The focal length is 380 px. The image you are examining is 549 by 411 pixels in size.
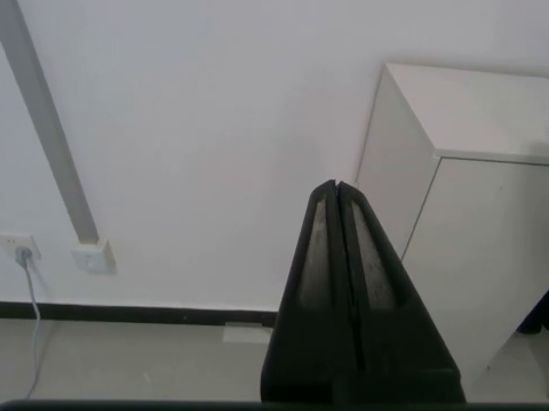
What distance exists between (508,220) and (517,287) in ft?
0.47

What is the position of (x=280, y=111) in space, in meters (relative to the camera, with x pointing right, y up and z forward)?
(0.012, 0.156, 0.622)

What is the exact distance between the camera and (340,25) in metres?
0.54

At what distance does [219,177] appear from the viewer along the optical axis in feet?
2.33

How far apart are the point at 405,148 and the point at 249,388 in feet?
2.33

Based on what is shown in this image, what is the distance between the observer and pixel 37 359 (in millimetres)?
939

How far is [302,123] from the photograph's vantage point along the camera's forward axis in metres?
0.63

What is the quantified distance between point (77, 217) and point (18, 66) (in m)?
0.29

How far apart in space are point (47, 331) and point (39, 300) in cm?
8.7

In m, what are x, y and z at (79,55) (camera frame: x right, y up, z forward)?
(-0.288, 0.224, 0.582)

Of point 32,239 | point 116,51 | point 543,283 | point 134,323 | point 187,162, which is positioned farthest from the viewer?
point 134,323

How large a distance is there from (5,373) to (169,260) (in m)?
0.48

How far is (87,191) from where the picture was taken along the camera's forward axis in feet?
2.43

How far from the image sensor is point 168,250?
83.9cm

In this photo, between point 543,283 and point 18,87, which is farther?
point 18,87

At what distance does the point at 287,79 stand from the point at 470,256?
0.37 meters

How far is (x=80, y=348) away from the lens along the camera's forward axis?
95.7cm

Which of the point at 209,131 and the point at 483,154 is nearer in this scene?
the point at 483,154

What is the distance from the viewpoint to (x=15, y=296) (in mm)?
961

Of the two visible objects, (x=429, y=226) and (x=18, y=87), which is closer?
(x=429, y=226)

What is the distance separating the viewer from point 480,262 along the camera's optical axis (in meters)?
0.44

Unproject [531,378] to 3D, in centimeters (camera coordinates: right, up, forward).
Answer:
(58.0, -39.2, 78.7)

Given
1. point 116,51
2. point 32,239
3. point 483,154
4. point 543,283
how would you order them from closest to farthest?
point 483,154, point 543,283, point 116,51, point 32,239
